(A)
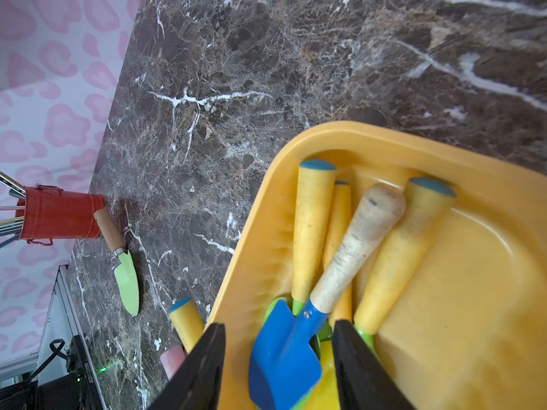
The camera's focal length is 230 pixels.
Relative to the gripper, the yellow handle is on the right.
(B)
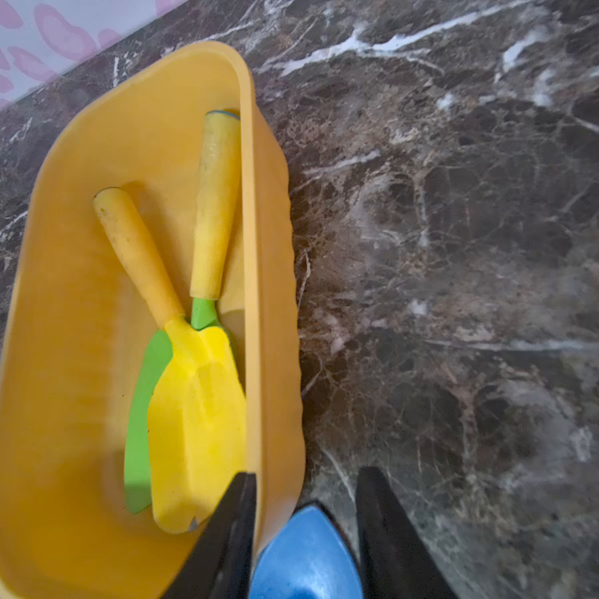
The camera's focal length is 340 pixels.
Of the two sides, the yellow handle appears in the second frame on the left.
